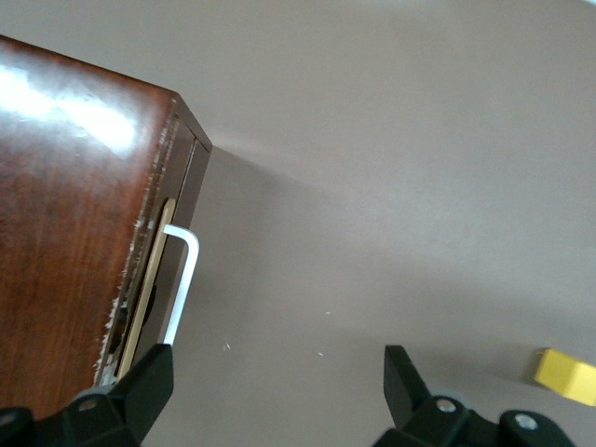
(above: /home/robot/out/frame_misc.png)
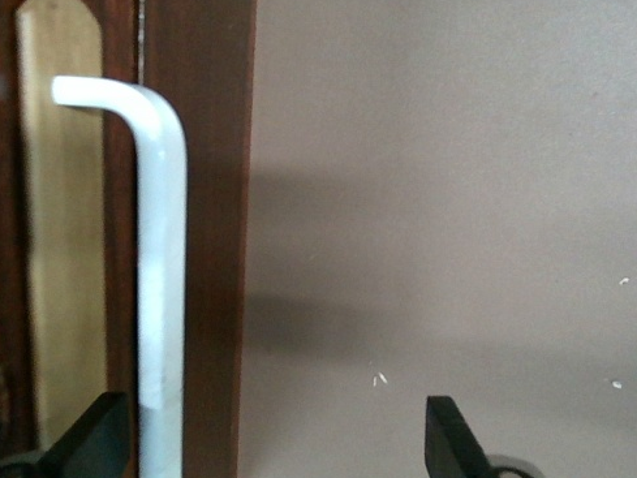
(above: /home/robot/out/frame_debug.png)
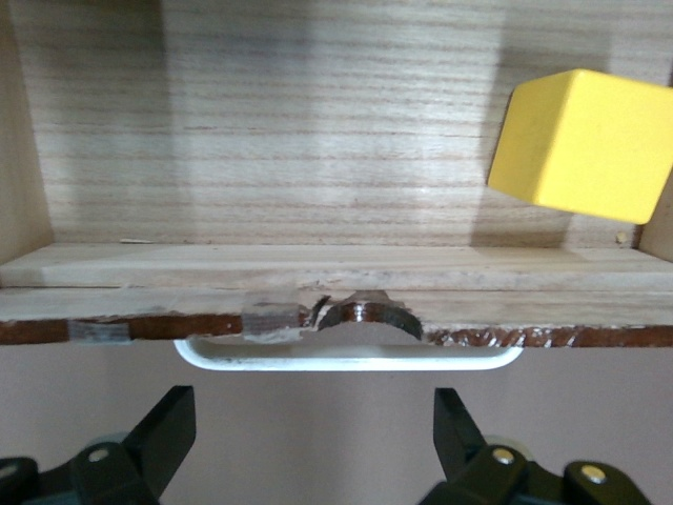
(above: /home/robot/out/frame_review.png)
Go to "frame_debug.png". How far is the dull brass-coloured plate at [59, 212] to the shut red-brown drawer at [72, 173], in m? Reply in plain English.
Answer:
Estimated: 0.012 metres.
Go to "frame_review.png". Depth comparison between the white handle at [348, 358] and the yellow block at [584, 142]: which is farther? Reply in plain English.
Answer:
Probably the white handle.
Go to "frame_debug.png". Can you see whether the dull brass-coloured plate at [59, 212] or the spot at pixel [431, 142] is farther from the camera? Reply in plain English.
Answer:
That's the spot at pixel [431, 142].
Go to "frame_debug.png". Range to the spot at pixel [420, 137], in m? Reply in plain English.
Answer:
Roughly 0.259 metres from the viewpoint.
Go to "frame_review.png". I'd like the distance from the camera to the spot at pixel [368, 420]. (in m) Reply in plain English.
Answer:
Its depth is about 0.365 metres.
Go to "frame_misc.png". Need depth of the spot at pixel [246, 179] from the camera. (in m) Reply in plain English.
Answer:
Estimated at 0.447 metres.
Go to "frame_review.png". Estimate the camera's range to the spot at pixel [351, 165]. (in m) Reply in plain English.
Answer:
Maybe 0.196 metres.
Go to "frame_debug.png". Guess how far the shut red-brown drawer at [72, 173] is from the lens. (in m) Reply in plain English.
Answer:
It's 0.139 metres away.
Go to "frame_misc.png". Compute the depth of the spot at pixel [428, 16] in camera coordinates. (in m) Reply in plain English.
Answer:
0.463 metres or so.
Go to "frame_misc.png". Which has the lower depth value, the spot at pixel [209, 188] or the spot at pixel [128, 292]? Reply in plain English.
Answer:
The spot at pixel [128, 292] is nearer.
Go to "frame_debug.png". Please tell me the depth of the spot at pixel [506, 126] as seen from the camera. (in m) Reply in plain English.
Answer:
Close to 0.249 metres.
